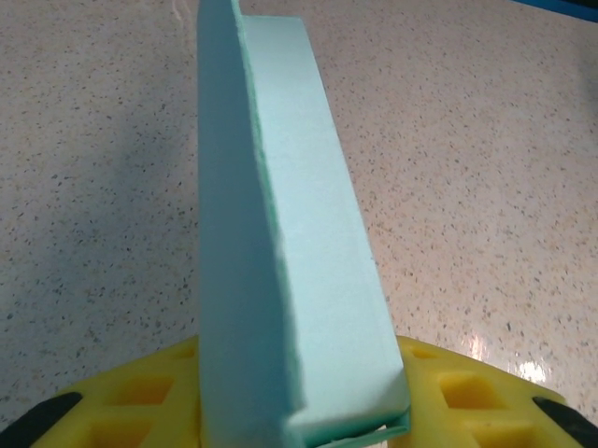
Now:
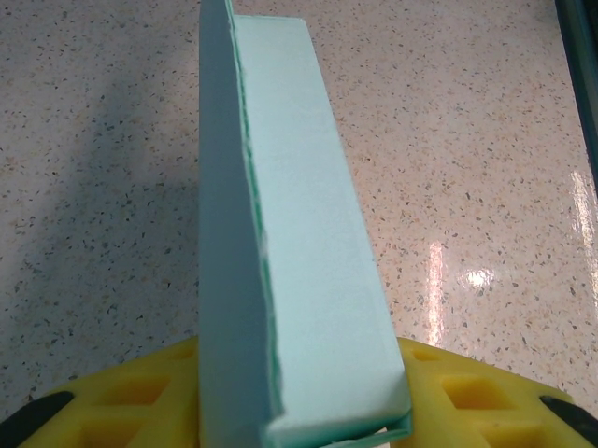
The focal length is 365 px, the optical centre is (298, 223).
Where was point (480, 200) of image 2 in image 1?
[521, 333]
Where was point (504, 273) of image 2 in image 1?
hidden
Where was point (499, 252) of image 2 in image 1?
hidden
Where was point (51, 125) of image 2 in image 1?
[134, 204]
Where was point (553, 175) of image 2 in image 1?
out of view
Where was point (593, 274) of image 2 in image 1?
out of view
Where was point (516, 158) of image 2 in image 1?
[564, 292]
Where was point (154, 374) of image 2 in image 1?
on the gripper
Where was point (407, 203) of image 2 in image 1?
[445, 326]
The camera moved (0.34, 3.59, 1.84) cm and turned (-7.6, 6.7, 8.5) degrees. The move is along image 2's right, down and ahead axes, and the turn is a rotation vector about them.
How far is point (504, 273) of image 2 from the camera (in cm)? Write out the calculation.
In image 1: hidden, so can't triangulate
Depth by eye: about 22.5 cm
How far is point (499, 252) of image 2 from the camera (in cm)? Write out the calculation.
In image 1: hidden, so can't triangulate
Depth by eye: about 23.1 cm
